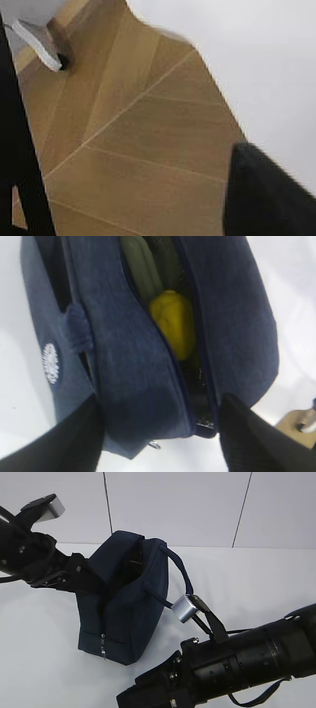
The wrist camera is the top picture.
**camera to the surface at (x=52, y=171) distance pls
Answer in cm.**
Looking through the camera, the surface at (x=52, y=171) is about 165.5cm away.

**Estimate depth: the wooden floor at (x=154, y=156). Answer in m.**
In camera coordinates, the wooden floor at (x=154, y=156) has a depth of 1.414m.

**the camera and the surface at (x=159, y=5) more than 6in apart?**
yes

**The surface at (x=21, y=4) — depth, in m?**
The surface at (x=21, y=4) has a depth from the camera of 1.582m.

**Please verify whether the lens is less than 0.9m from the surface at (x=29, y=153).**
yes

